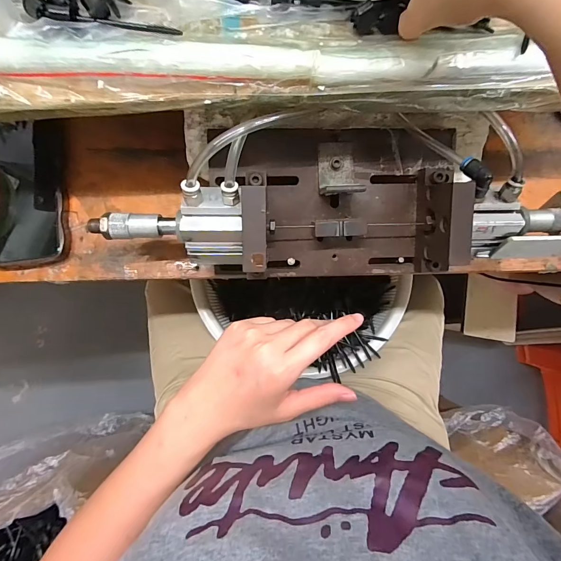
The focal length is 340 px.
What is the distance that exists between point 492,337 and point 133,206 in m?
0.95

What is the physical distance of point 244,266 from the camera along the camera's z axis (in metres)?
0.28

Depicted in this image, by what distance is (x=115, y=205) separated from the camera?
375 mm

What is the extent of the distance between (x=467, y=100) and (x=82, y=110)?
0.973 feet

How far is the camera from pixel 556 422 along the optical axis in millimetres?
962

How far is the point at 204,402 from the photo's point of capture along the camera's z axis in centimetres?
26.7

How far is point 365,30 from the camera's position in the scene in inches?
9.77

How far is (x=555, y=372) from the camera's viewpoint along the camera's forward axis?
0.96 metres

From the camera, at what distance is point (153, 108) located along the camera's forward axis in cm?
24.9

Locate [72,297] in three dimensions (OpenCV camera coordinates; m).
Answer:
(-0.621, 0.047, 1.056)

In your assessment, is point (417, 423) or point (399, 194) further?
point (417, 423)

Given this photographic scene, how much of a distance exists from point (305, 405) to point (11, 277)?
0.33 m

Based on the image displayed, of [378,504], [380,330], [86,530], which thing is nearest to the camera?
[378,504]

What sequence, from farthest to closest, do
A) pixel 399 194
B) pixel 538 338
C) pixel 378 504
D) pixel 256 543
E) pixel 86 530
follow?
pixel 538 338 > pixel 399 194 > pixel 86 530 > pixel 378 504 > pixel 256 543

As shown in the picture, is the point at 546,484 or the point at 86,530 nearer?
the point at 86,530

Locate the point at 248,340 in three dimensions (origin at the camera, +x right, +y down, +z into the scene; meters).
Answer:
(-0.024, 0.046, 0.268)

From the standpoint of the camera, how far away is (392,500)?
0.694 feet

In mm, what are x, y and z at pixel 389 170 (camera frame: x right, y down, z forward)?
(111, -112, 335)

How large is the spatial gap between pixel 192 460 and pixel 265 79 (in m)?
0.28

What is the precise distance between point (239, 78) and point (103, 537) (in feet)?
1.15

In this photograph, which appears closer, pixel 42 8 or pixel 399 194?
pixel 42 8

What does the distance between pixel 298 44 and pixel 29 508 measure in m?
0.77

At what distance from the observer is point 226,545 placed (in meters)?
0.19
